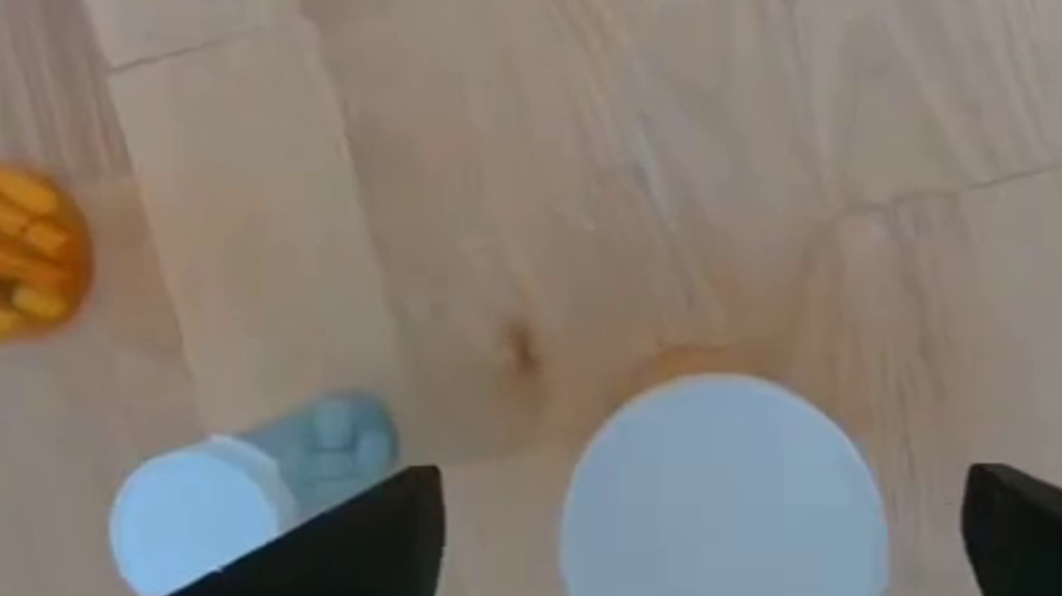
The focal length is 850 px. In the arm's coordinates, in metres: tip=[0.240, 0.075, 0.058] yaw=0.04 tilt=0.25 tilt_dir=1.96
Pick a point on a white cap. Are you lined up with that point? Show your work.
White cap: pixel (727, 529)
Spot straight below the gripper: (700, 491)
Offset right in the image ~ 0.004 m
Offset up in the image ~ -0.005 m
Image right, in the arm's axes = (cos(yaw), sin(yaw)) = (cos(0.04), sin(0.04)) = (0.999, 0.040)
Image up, in the arm's axes = (-sin(yaw), cos(yaw)) = (-0.040, 0.999)
Move = offset right * image right + offset up * image up = 0.004 * (0.999, 0.040) + (-0.005) * (-0.040, 0.999) = (0.004, -0.005) m
New position = tip + move = (0.240, 0.075) + (0.004, -0.005) = (0.244, 0.070) m
Distance to move = sqrt(0.004**2 + (-0.005)**2) = 0.006 m
Lined up (within 0.02 m)? 0.006 < 0.02, so yes
